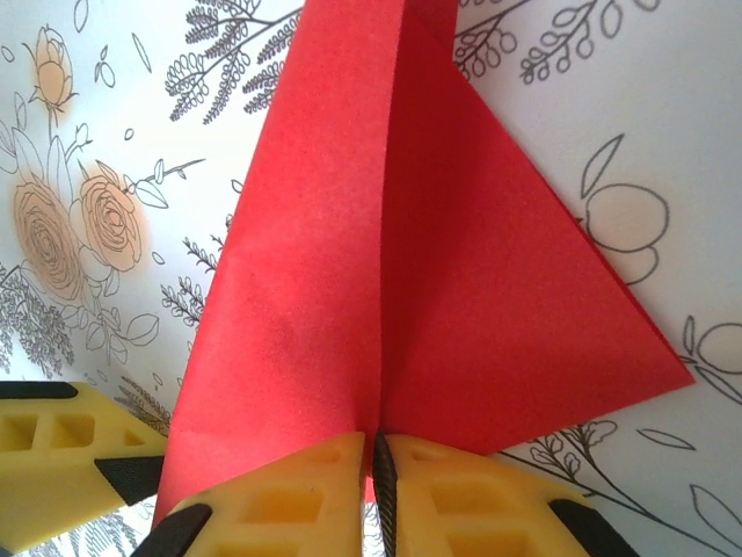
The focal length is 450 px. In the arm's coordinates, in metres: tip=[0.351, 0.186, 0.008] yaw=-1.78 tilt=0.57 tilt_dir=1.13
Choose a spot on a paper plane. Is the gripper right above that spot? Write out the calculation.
Paper plane: pixel (441, 289)
Spot straight below the gripper: (380, 450)
Error right in the image: about 0.014 m
Error up in the image: about 0.040 m
Image right, in the arm's axes = (cos(yaw), sin(yaw)) = (cos(-1.78), sin(-1.78)) = (-0.208, -0.978)
Image up, in the arm's axes = (-sin(yaw), cos(yaw)) = (0.978, -0.208)
Move = error right * image right + error up * image up = 0.014 * (-0.208, -0.978) + 0.040 * (0.978, -0.208) = (0.036, -0.022) m
Target = tip + move = (0.351, 0.186) + (0.036, -0.022) = (0.387, 0.164) m
Distance to move = sqrt(0.036^2 + (-0.022)^2) = 0.042 m
Lined up (within 0.02 m)? 0.042 >= 0.02, so no
